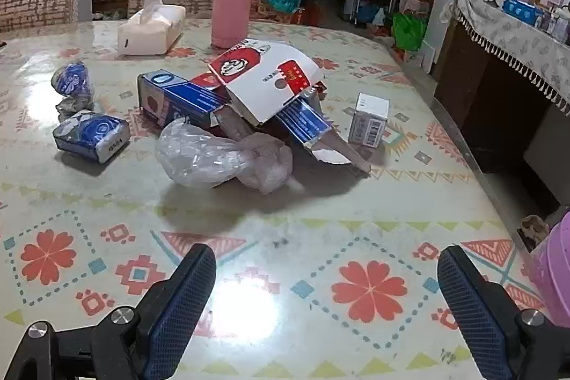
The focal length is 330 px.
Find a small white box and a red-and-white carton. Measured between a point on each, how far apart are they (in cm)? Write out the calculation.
Small white box: pixel (370, 118), depth ≈ 33.0 cm
Red-and-white carton: pixel (265, 86), depth ≈ 25.2 cm
Gap in the image plane ≈ 9.4 cm
Depth gap = 33.0 - 25.2 = 7.8 cm
Distance = √(gap in the image plane² + depth gap²) = √(9.4² + 7.8²) = 12.2 cm
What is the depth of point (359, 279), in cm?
22.5
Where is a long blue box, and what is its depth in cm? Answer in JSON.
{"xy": [182, 100], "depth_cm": 28.6}
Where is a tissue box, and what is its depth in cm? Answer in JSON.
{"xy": [151, 30], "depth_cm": 45.5}
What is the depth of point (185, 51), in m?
0.511
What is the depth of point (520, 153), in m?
1.700
